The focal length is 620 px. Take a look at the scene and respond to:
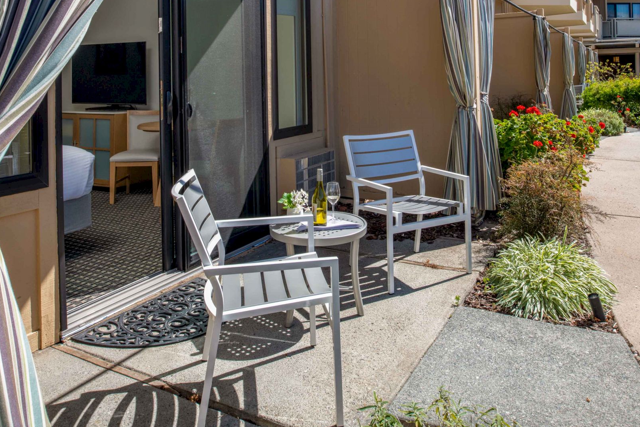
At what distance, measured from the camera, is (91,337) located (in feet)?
10.4

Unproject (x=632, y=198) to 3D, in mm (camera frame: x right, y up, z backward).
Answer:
(3285, 158, -6613)

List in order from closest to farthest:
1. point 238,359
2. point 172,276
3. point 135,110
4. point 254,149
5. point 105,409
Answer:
1. point 105,409
2. point 238,359
3. point 172,276
4. point 254,149
5. point 135,110

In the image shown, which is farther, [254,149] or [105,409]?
[254,149]

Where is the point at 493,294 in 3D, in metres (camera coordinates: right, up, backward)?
(1.06, -0.49, -3.86)

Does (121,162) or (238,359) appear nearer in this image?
(238,359)

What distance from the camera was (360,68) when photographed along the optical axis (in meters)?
6.09

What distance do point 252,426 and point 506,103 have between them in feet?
30.2

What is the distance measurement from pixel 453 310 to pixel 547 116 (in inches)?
124

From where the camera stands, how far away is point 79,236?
16.7 feet

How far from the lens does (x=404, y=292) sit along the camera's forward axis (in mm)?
3870

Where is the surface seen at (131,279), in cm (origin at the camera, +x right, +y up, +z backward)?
(-121, -42, -400)

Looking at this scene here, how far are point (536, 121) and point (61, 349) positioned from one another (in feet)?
15.1

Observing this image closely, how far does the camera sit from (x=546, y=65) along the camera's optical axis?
10211mm

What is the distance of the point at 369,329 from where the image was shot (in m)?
3.32

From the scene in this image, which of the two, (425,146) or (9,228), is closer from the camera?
(9,228)

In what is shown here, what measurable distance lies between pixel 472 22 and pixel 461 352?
362 centimetres

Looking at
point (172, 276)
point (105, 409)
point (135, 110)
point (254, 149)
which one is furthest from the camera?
point (135, 110)

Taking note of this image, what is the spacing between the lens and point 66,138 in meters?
7.49

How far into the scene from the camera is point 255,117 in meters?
4.87

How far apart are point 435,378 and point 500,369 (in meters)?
0.32

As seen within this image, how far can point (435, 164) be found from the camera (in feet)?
19.2

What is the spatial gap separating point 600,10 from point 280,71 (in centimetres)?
3077
